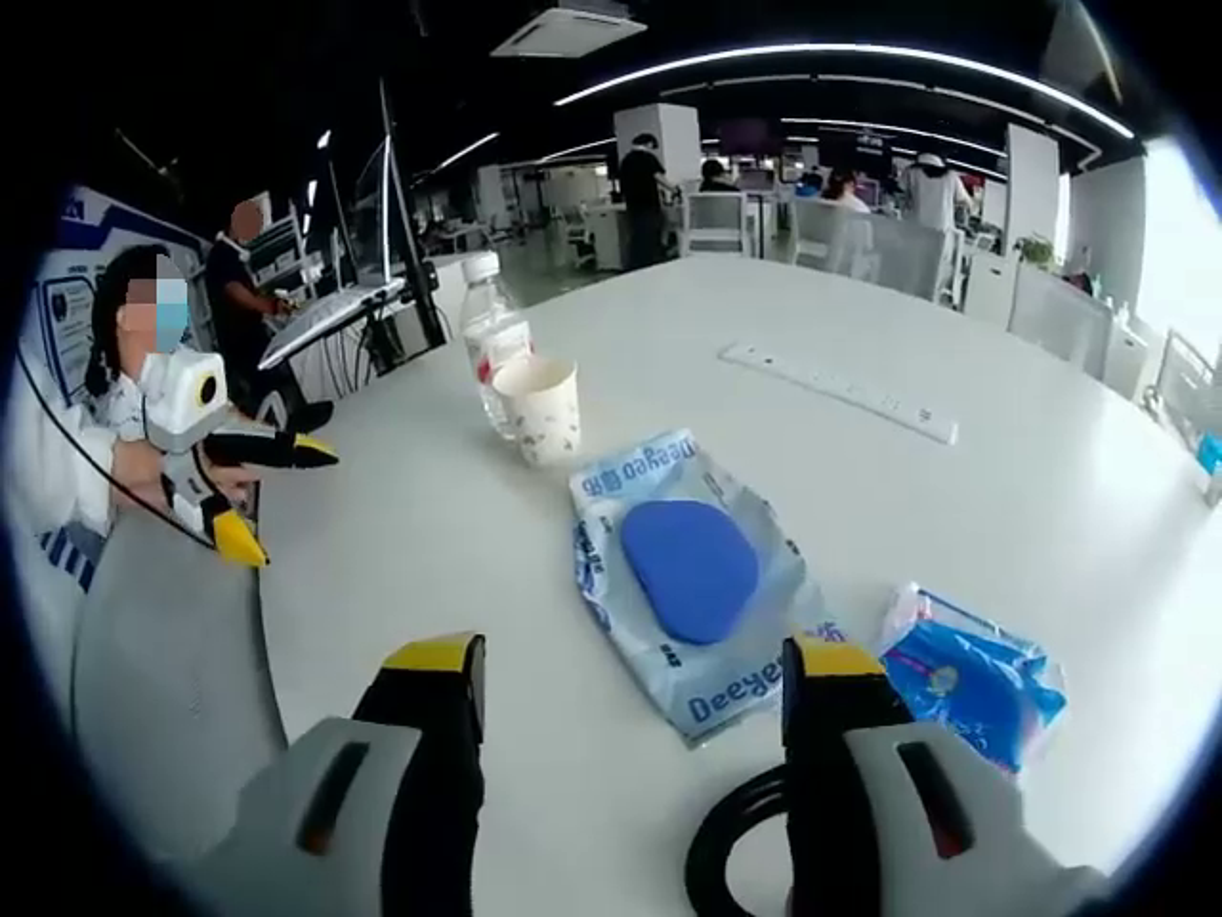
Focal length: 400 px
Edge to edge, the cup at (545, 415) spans 0.055 m.
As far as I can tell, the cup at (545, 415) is 0.297 m from the camera.
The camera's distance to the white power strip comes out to 0.341 m.
